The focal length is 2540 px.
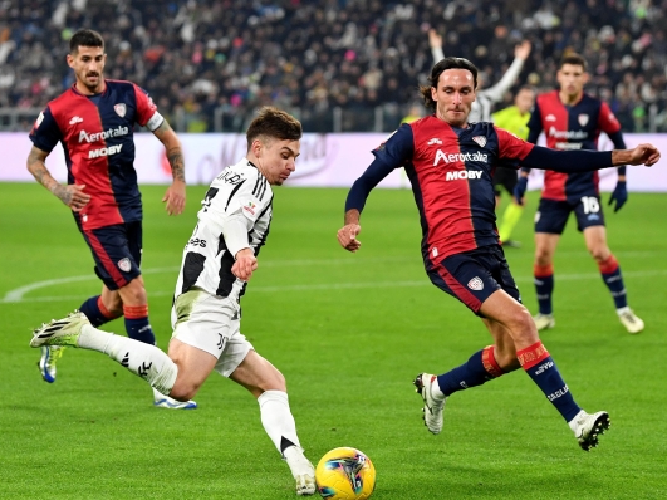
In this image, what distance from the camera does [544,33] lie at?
63.8 metres

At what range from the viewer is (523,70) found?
63.0 meters

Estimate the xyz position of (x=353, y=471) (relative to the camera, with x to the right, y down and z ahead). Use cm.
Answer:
(9, 96, 1097)

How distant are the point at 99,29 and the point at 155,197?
2321cm

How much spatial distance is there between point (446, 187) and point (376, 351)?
6.32 meters

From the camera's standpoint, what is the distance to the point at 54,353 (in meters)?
16.2

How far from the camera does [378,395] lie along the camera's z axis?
52.9 feet

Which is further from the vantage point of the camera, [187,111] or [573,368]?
[187,111]

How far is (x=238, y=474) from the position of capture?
469 inches

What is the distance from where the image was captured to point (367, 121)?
205ft

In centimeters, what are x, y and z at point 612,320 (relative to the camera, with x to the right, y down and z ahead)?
(249, 63, 2273)

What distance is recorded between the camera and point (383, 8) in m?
72.3

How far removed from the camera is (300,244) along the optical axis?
3653cm

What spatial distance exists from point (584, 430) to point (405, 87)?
5551 cm

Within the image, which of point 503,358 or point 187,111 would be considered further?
point 187,111

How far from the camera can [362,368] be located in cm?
1805

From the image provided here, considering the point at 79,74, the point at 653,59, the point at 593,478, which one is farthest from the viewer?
the point at 653,59

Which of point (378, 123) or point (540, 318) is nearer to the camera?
point (540, 318)

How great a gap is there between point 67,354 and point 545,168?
6418mm

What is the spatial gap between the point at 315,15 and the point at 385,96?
688 centimetres

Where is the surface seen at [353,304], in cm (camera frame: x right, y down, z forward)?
(20, 53, 2478)

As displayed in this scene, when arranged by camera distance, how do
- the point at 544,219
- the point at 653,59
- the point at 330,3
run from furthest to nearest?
1. the point at 330,3
2. the point at 653,59
3. the point at 544,219

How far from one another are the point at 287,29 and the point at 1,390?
58105 millimetres
